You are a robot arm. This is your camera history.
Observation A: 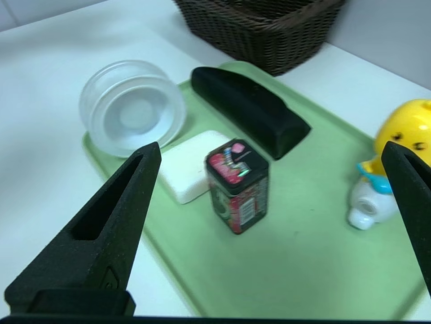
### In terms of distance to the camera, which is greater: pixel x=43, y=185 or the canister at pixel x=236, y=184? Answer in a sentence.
That's pixel x=43, y=185.

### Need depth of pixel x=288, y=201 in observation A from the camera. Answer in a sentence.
I'd say 29.8 cm.

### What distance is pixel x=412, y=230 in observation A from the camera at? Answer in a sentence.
I'd estimate 9.7 cm.

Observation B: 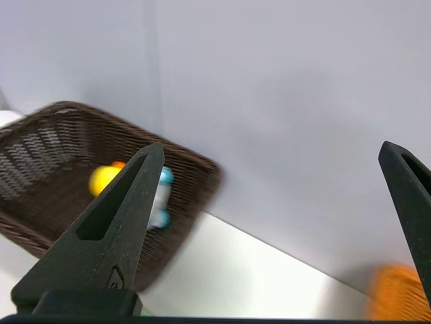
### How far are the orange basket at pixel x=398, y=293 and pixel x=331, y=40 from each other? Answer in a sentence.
I'd say 27.1 cm.

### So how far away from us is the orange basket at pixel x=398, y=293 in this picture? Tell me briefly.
29.6 cm from the camera.

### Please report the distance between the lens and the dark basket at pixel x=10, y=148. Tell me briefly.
Roughly 42.8 cm from the viewpoint.

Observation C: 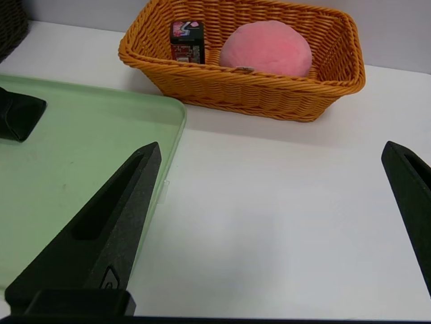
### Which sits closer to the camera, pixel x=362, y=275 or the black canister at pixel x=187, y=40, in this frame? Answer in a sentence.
Pixel x=362, y=275 is closest.

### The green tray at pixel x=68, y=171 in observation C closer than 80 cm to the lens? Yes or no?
Yes

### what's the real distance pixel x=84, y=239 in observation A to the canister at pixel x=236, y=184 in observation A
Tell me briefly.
About 14.9 cm.

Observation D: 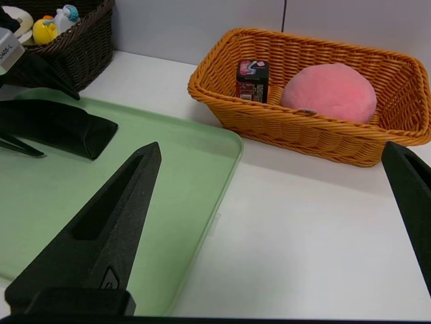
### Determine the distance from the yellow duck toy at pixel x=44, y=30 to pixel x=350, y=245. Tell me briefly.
58.5 cm

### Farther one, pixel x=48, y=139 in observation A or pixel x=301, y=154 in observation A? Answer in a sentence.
The farther one is pixel x=48, y=139 in observation A.

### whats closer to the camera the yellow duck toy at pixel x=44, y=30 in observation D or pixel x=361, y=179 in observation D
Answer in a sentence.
Pixel x=361, y=179 in observation D is closer to the camera.

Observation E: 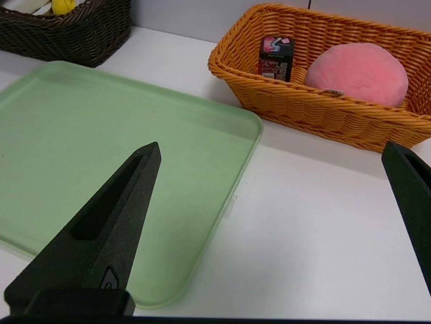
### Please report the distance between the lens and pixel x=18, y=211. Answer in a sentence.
It's about 33.0 cm away.

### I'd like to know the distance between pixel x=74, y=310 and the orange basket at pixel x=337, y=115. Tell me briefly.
Around 31.6 cm.

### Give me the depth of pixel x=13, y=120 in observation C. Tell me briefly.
Roughly 36.6 cm.

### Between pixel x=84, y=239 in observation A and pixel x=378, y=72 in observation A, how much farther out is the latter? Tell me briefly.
Approximately 35.5 cm.

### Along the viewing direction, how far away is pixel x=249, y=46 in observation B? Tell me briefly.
Roughly 27.4 cm from the viewpoint.

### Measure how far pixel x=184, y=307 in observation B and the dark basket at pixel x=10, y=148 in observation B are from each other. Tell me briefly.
roughly 32.0 cm

